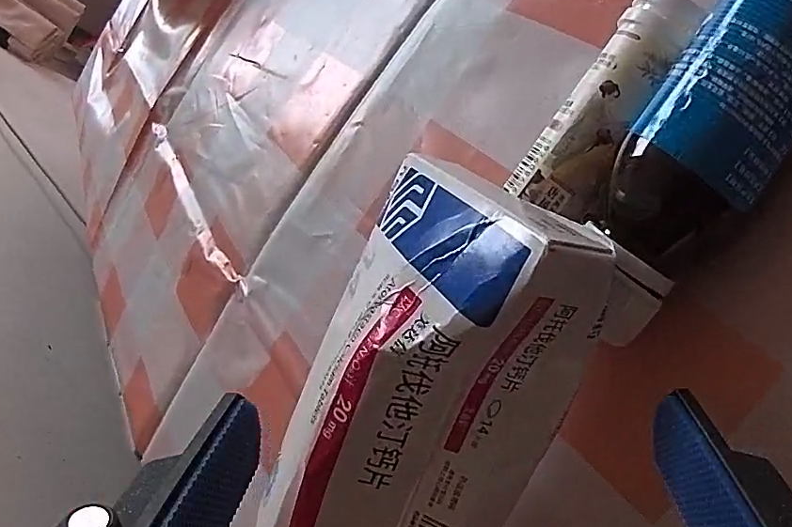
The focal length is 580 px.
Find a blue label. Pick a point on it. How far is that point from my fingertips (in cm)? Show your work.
Where the fingertips would meet: at (453, 404), depth: about 13.1 cm
Blue label: at (475, 265), depth: about 12.4 cm
Forward = object depth - fingertip depth = 12.4 - 13.1 = -0.7 cm
Right of the fingertips: about 0.5 cm
Down from the fingertips: about -3.2 cm
Total distance = sqrt(forward^2 + right^2 + down^2) = sqrt((-0.7)^2 + 0.5^2 + (-3.2)^2) = 3.3 cm
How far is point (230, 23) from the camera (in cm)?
40.1
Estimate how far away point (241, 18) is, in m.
0.39
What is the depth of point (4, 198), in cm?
67.5
